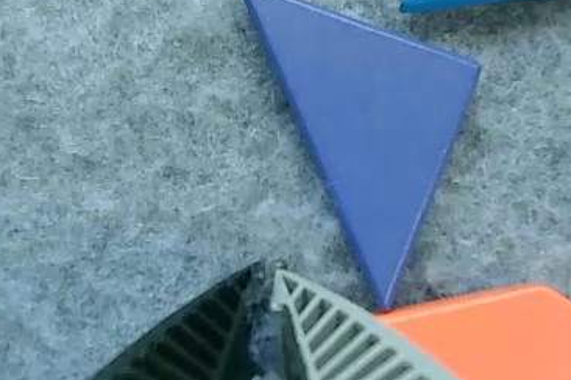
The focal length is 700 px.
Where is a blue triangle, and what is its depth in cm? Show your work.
Location: (379, 97)
Edges: (310, 148), (477, 74)
Span in the image = √((477 - 310)² + (148 - 74)²) = 183 px
Actual span ≈ 3.2 cm
Distance = focal length · actual span / span in the image = 700 · 3.2 / 183 = 12.2 cm
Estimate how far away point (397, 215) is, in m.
0.125
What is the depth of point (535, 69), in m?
0.134
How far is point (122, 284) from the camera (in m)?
0.138
